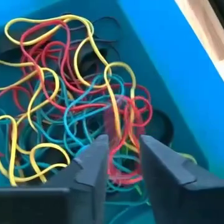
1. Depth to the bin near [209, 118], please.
approximately 17 cm
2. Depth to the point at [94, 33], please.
approximately 21 cm
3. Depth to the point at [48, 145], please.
approximately 16 cm
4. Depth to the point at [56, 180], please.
approximately 6 cm
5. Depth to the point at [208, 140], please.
approximately 19 cm
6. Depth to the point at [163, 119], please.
approximately 19 cm
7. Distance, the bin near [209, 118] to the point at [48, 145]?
approximately 13 cm
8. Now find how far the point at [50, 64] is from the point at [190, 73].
approximately 12 cm
